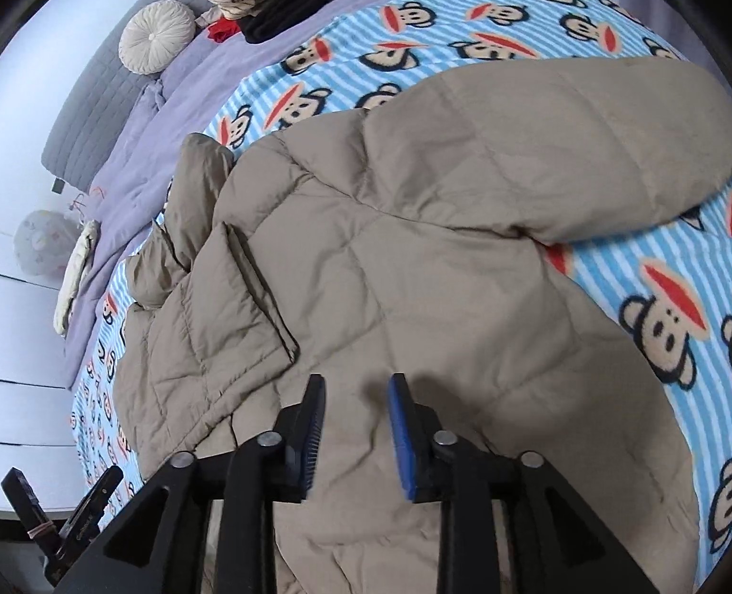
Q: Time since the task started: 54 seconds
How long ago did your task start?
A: 54 seconds ago
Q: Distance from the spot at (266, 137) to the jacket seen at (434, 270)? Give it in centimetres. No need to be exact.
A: 21 centimetres
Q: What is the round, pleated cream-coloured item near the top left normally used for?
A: Cushioning or decorating a bed
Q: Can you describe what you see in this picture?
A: Black gripper jaws are held above a taupe quilted jacket spread out on a blue and white striped blanket with a cartoon monkey pattern, with another robot gripper at the lower left.
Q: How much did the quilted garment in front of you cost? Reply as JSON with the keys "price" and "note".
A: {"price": null, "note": "The price can't be told from the photo."}
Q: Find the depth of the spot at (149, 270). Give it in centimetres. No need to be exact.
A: 27 centimetres
